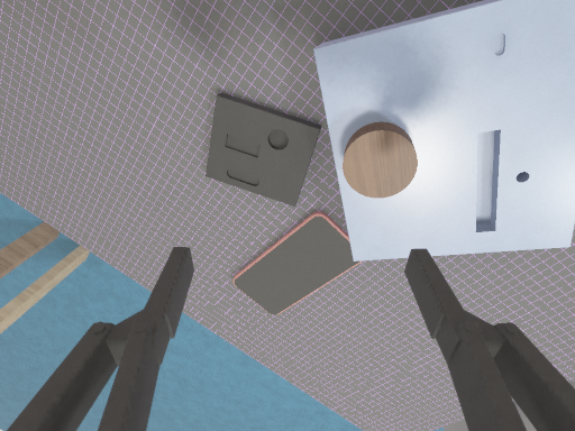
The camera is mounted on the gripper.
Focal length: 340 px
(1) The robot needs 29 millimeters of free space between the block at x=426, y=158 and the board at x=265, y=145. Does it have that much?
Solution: no
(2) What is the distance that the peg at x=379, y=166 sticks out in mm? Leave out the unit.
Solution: 20
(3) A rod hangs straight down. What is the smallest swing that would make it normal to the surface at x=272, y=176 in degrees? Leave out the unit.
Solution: 0
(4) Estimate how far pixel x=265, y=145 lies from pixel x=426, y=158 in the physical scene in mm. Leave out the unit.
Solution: 140
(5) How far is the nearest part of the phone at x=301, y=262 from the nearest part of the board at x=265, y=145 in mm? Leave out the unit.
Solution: 20
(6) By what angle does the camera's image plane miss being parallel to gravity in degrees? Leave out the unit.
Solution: 57
